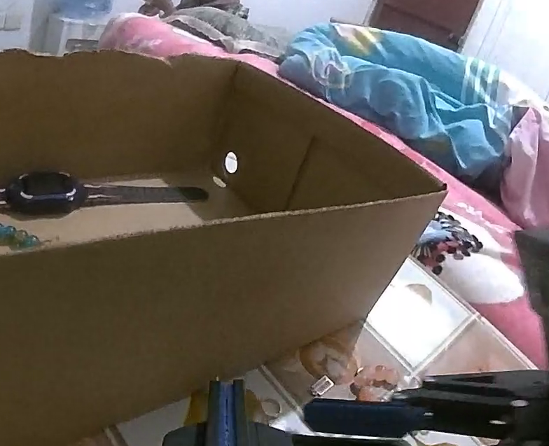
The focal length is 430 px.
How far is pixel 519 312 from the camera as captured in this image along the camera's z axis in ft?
1.202

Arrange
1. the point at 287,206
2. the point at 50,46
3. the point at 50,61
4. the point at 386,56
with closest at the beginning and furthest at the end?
the point at 50,61 < the point at 287,206 < the point at 386,56 < the point at 50,46

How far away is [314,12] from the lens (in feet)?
8.965

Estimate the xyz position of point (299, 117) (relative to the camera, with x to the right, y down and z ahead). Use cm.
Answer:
(2.0, -8.3, 33.2)

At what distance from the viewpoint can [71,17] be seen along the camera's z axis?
1.707 m

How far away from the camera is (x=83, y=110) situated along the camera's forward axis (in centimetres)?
29.5

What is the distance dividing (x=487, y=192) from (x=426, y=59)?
32.6 cm

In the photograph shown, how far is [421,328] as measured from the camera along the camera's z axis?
1.021ft

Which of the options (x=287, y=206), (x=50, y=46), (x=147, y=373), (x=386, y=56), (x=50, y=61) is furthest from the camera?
(x=50, y=46)

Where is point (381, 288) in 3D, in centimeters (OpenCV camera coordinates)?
(7.3, 4.3, 28.6)

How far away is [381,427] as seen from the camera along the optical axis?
0.170 metres

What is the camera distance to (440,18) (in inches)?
104.20

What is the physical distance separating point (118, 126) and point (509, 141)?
0.632 meters

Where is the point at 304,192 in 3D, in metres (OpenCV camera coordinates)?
(0.023, -0.024, 0.336)

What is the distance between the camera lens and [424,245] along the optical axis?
0.424m

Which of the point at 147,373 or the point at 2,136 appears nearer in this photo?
the point at 147,373

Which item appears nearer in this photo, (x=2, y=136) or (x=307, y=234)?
(x=307, y=234)

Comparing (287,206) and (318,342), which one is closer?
(318,342)

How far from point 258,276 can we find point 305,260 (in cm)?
2.6

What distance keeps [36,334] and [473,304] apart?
1.247ft

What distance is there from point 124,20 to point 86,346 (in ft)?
3.232

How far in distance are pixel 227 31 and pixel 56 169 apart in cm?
71.8

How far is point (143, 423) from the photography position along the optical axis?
0.581 feet
